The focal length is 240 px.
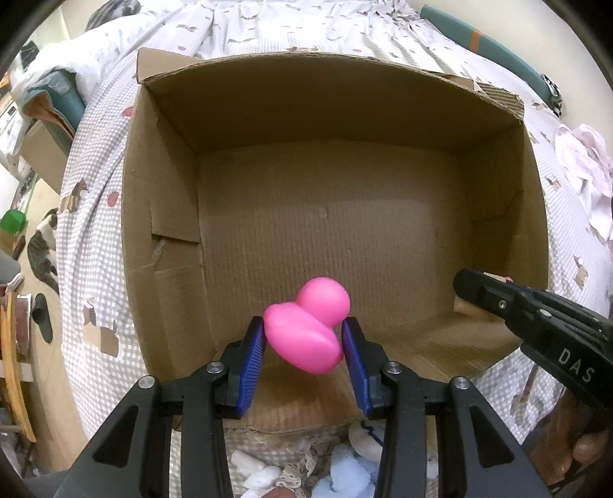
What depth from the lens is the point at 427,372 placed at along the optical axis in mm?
122

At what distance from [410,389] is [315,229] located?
145 millimetres

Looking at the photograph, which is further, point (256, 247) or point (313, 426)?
point (256, 247)

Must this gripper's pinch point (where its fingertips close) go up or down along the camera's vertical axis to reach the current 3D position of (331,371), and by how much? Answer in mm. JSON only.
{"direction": "down", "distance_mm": 38}

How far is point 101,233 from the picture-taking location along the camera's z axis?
0.20 metres

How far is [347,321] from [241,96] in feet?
0.46

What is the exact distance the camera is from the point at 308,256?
0.19 metres

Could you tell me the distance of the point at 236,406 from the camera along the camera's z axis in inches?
2.54

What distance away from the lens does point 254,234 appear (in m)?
0.18

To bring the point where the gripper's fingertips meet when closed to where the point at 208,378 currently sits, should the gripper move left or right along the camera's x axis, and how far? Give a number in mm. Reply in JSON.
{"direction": "left", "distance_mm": 33}

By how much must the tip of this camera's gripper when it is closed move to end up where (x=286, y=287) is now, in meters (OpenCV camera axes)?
(-0.013, -0.014, 0.055)

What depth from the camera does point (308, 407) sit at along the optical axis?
4.23 inches

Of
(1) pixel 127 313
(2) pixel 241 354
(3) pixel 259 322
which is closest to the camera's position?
(2) pixel 241 354

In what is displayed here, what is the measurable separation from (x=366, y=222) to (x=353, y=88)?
0.11 metres

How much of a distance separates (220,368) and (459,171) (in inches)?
10.89

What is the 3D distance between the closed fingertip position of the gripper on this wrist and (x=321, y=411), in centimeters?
5.1

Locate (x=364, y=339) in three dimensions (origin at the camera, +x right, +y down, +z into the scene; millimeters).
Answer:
(27, 35, 98)

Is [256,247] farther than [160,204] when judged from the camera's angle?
Yes

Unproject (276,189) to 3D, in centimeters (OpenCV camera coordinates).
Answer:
(-2.3, -5.8, 18.5)

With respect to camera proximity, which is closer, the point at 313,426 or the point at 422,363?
the point at 313,426

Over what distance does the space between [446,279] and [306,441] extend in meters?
0.19

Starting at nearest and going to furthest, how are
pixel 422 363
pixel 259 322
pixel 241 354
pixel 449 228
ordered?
pixel 241 354 → pixel 259 322 → pixel 422 363 → pixel 449 228

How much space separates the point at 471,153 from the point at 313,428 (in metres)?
0.28

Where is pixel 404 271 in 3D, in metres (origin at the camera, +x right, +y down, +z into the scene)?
(0.089, 0.010, 0.197)

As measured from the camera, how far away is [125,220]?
0.254 ft

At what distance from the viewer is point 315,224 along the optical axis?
18.9cm

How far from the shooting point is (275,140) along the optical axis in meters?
0.18
